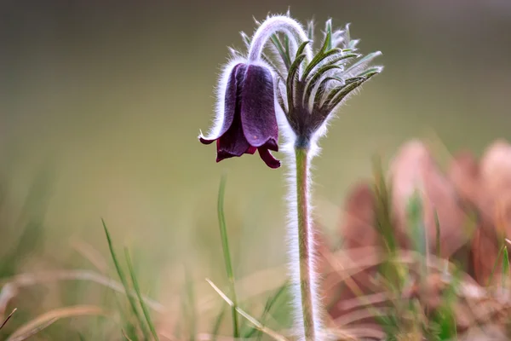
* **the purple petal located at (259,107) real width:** 1.1 cm.
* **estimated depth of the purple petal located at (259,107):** 28.5 cm.
